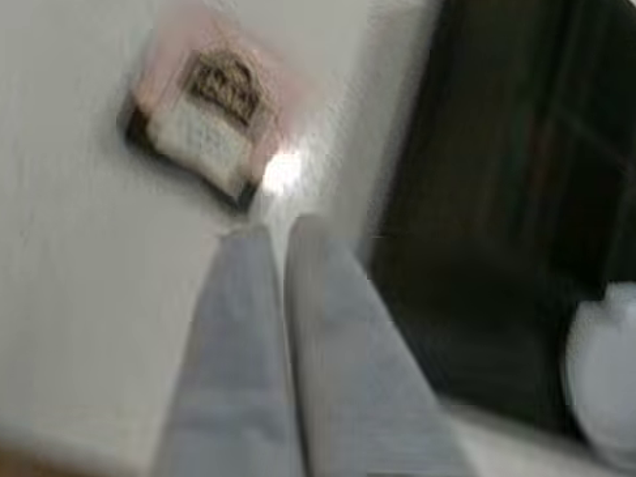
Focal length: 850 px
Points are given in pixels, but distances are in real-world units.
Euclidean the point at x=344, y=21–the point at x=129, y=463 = 29 cm.
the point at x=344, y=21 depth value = 52 cm.
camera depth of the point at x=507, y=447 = 54 cm.
